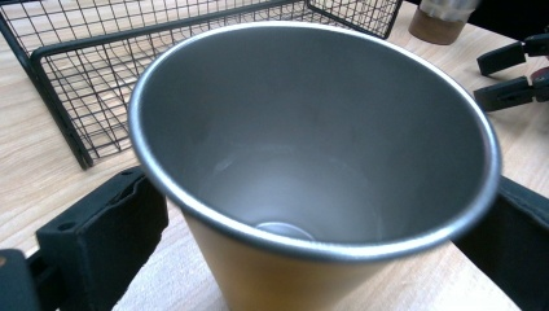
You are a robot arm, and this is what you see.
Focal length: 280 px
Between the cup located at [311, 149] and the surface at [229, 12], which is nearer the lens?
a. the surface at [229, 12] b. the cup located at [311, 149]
b
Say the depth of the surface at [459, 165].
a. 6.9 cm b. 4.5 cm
a
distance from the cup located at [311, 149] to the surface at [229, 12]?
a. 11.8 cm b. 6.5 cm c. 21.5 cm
a
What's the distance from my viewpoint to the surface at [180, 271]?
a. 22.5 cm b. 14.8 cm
b
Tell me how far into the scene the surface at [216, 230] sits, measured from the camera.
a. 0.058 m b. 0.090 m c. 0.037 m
c
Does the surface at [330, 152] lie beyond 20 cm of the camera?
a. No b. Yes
a
